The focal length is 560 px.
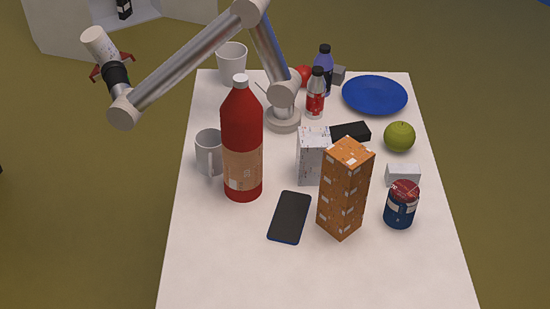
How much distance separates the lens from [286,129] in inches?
55.41

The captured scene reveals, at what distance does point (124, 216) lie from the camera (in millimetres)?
2245

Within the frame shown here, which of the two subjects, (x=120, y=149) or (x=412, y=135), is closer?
(x=412, y=135)

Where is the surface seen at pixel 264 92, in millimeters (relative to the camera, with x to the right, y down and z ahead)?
(-28, -173, 1547)

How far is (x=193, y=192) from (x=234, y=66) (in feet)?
1.342

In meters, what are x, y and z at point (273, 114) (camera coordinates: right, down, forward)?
(-0.004, -0.103, 1.420)

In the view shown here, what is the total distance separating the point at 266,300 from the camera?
106.8cm

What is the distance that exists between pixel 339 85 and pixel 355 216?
1.748 feet

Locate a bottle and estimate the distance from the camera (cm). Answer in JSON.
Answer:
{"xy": [242, 142], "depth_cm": 112.5}

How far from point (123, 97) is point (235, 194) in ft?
1.154

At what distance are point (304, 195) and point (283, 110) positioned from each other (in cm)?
24.5

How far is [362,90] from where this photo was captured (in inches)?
61.49

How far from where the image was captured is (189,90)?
2868 mm

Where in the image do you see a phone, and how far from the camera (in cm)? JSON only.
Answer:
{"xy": [289, 217], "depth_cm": 121.0}

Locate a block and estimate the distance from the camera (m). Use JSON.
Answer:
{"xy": [338, 75], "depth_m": 1.557}

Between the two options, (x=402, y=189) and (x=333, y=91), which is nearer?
(x=402, y=189)

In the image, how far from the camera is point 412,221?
1.198m

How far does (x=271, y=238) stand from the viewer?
1.169 metres

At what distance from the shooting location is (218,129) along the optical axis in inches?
50.96

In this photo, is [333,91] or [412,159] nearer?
[412,159]
